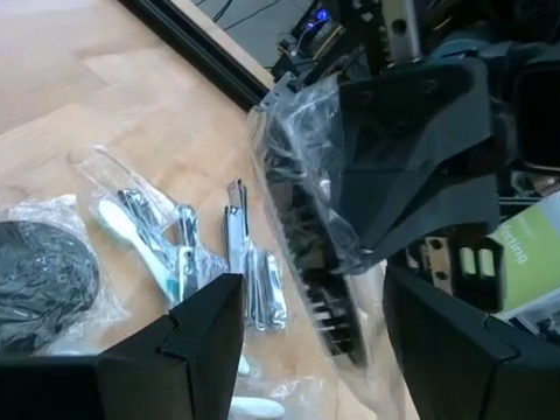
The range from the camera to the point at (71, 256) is 228 mm.
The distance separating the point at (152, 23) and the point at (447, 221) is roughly 477 mm.
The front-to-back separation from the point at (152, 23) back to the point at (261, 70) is 132 mm.
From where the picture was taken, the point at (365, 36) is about 157 mm away.
